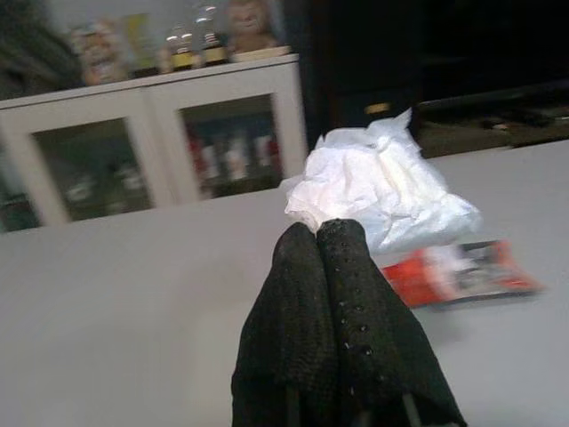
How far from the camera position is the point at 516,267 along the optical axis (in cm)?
29.4

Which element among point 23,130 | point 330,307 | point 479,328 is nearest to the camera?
point 330,307

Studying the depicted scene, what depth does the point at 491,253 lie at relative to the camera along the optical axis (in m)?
0.296

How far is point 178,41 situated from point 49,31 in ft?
1.191

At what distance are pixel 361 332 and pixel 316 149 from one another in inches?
3.64

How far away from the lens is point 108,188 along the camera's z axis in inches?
37.86

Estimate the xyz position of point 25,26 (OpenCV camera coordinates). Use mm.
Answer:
(-748, -533, 1009)

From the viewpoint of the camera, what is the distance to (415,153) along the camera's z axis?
0.137 m

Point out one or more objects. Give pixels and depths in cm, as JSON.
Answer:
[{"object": "red wrapper", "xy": [462, 272], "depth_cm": 28.3}, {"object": "tissue", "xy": [377, 182], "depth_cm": 12.5}]

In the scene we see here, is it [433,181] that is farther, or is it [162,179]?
[162,179]

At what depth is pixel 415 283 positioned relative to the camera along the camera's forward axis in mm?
279

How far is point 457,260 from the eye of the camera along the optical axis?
0.962ft

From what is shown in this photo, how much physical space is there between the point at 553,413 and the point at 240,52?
1091mm

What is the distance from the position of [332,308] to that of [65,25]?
1283 millimetres

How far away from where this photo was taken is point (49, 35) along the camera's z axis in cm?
102.8

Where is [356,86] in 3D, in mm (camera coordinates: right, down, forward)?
(166, -327, 916)

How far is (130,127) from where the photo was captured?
864mm

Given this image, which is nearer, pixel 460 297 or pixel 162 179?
pixel 460 297
